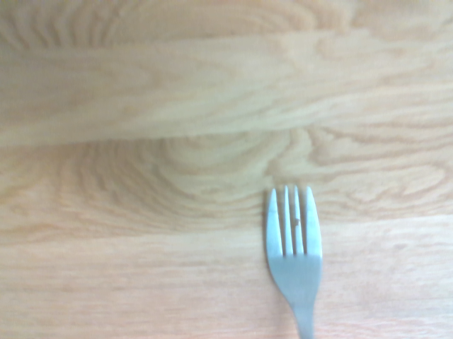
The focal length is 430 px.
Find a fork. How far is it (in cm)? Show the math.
Position in the image: (296, 271)
Opposite edges: (268, 262), (321, 262)
Size in pixels = 321 - 268 = 53 px
Actual size ≈ 2.7 cm
Depth = focal length * actual size / size in pixels = 430 * 2.7 / 53 = 21.9 cm
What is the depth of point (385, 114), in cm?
22.4
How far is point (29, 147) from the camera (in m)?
0.222
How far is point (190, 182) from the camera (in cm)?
22.3
